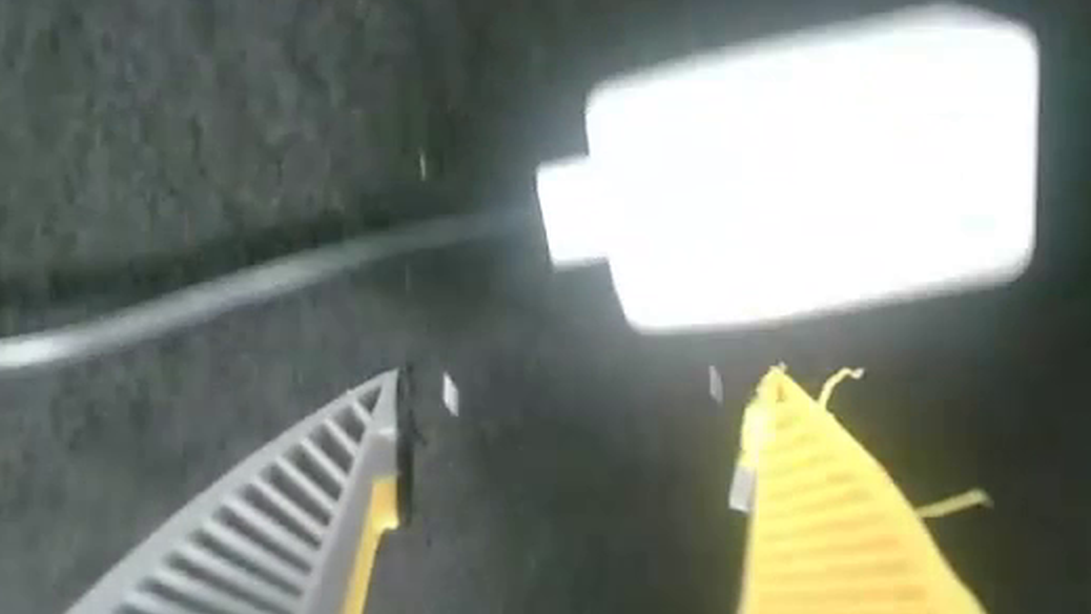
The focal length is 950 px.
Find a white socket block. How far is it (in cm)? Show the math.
Position in the image: (820, 165)
Edge pixels: (543, 219), (1038, 132)
Apparent size = sqrt((1038 - 543)^2 + (219 - 132)^2) = 503 px
True size: about 6.2 cm
Depth = focal length * true size / apparent size = 950 * 6.2 / 503 = 11.7 cm
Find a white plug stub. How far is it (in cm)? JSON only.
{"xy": [574, 209], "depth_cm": 13.0}
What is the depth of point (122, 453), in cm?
15.1
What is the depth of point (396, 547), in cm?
15.7
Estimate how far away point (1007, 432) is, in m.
0.151
